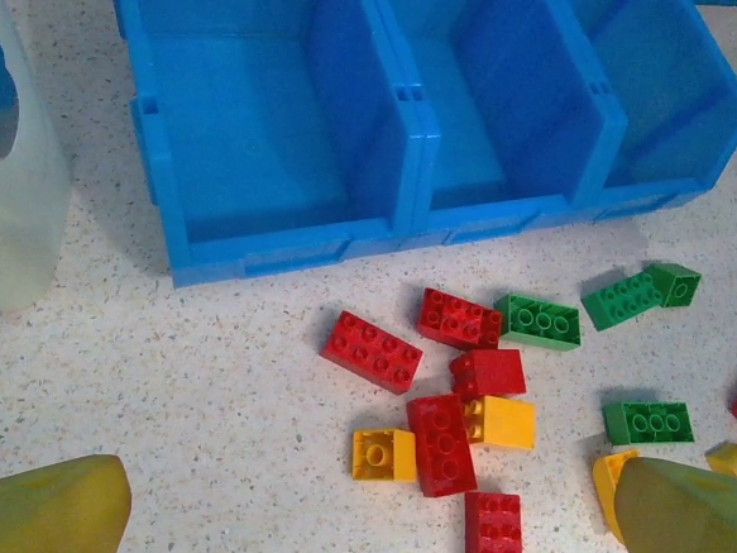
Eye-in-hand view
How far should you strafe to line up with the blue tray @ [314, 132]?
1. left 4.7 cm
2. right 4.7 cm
1
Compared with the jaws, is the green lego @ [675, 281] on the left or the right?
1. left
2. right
2
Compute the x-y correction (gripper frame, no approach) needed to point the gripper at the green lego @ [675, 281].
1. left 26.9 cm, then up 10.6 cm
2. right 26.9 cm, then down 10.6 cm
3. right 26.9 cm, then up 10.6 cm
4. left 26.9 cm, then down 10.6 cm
2
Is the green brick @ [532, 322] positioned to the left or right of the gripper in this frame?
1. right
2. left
1
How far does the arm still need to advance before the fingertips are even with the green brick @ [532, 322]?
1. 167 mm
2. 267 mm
2
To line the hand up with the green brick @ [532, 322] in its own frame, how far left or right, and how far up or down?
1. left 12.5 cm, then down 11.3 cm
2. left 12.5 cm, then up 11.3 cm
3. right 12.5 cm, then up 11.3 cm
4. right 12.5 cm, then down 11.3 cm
4
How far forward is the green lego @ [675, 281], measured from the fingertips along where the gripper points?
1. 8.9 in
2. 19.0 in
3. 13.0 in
3
